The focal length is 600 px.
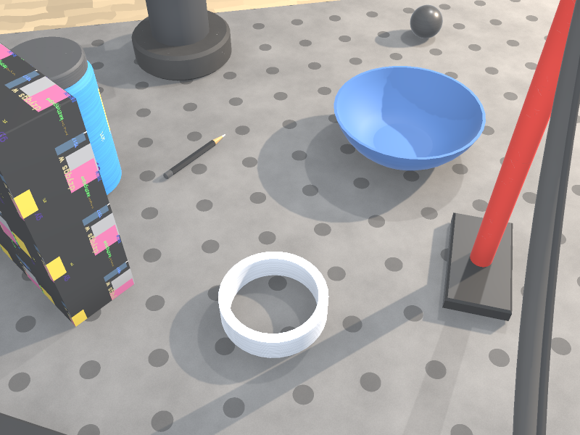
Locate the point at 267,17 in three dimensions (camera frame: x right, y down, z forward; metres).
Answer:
(-0.032, -0.284, 0.857)

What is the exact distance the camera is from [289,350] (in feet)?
1.605

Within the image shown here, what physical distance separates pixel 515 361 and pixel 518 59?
45.1 centimetres

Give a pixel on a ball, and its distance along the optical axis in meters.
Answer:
(426, 21), 0.787 meters

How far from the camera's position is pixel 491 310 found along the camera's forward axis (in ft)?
1.676

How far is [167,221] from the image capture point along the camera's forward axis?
0.595 metres

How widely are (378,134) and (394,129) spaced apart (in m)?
0.022

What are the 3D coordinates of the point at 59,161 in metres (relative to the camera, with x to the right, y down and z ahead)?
(-0.156, -0.038, 0.410)

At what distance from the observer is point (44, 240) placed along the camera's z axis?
1.431 feet

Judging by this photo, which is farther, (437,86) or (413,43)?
(413,43)

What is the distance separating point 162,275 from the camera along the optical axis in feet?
1.807

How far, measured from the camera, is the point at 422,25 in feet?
2.593

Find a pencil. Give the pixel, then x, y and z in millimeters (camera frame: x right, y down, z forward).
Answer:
(191, 157), at (-105, -64, 648)

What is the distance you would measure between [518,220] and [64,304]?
426 millimetres

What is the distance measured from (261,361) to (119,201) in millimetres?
233

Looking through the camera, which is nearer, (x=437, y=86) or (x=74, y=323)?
(x=74, y=323)

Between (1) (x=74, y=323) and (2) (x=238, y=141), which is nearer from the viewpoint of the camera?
(1) (x=74, y=323)

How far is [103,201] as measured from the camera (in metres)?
0.460

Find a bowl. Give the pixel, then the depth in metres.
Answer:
[409,117], 0.695 metres

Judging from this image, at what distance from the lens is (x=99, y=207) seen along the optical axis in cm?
46.1
